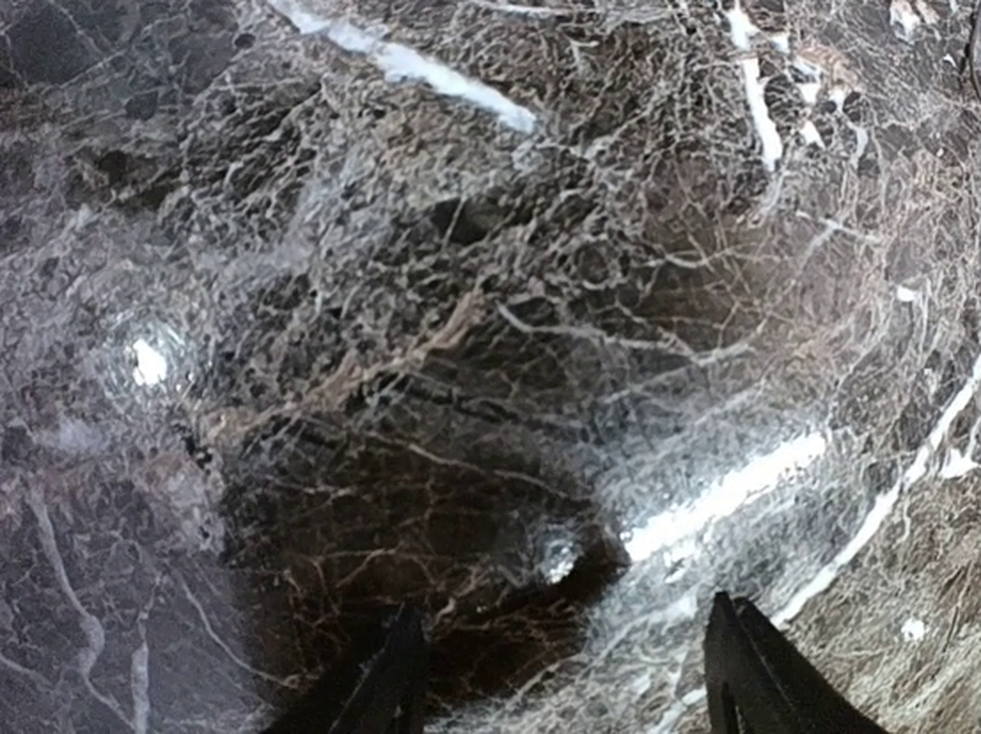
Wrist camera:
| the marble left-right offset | Left by 0.8 centimetres |
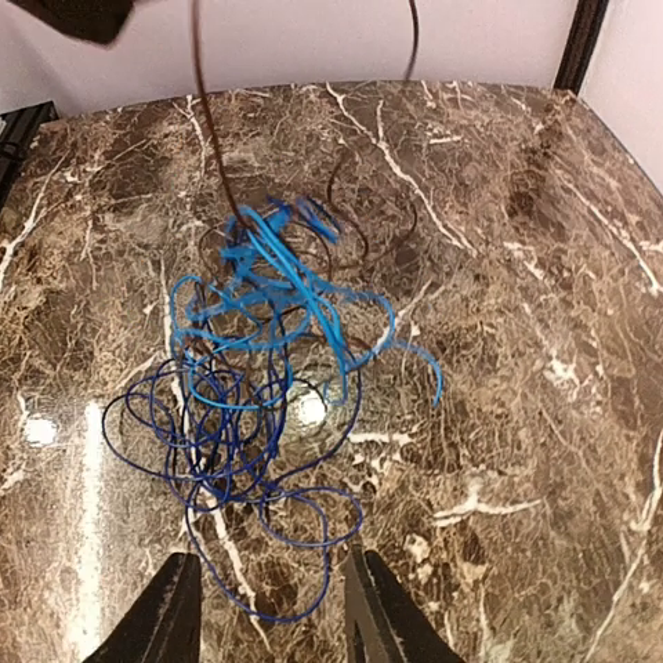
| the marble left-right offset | Right by 16.6 centimetres |
